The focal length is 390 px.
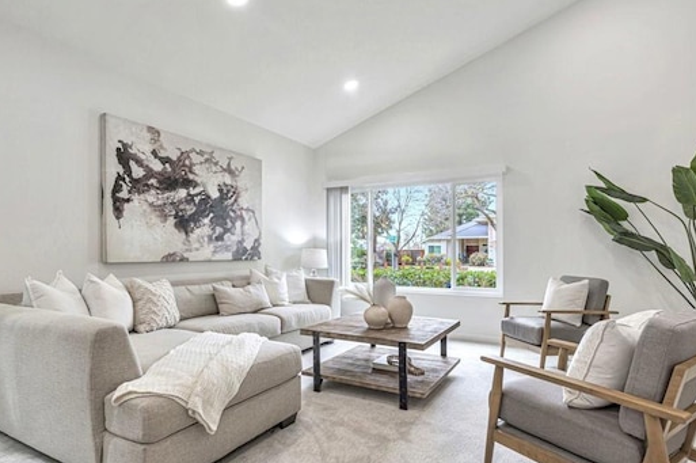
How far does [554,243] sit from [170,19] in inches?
166

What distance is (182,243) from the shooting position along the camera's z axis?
3916 mm

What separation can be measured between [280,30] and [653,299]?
4397 millimetres

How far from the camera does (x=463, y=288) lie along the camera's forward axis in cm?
488

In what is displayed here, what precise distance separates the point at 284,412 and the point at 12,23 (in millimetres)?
3218

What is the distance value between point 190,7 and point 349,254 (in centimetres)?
358

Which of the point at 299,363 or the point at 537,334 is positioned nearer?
the point at 299,363

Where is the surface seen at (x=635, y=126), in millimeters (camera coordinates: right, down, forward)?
(2915, -1049, 3932)

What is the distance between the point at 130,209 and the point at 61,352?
6.60ft

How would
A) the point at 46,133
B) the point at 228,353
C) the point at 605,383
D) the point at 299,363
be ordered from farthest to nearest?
the point at 46,133
the point at 299,363
the point at 228,353
the point at 605,383

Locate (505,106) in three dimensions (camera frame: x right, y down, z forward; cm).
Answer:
(185, -145, 461)

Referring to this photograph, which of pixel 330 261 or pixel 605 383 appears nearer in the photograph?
pixel 605 383

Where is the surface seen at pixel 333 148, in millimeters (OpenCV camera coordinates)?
(-215, -1206, 5795)

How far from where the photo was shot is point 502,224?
4567 mm

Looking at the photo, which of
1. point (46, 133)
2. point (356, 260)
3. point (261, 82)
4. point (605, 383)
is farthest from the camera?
point (356, 260)

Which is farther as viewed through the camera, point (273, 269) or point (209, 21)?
point (273, 269)

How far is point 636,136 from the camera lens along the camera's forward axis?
154 inches

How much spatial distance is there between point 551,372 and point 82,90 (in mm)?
3783

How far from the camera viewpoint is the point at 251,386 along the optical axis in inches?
79.9

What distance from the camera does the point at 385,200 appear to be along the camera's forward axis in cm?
551

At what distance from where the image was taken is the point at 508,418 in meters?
1.66

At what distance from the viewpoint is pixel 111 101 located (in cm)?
341

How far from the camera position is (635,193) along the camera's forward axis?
3.89m
